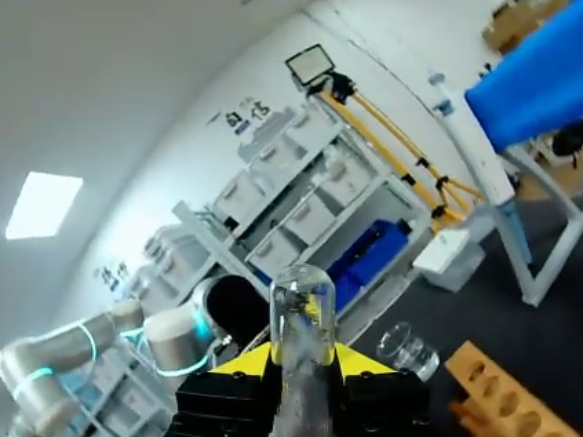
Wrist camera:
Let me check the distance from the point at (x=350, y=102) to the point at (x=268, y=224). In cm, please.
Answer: 122.3 cm
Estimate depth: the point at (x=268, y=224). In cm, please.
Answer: 227.8 cm
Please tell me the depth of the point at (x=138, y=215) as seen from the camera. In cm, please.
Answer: 251.1 cm
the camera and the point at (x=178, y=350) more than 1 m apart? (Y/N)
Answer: N
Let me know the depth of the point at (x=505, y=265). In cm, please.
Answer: 38.9 cm
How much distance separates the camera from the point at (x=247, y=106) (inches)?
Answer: 95.3 in
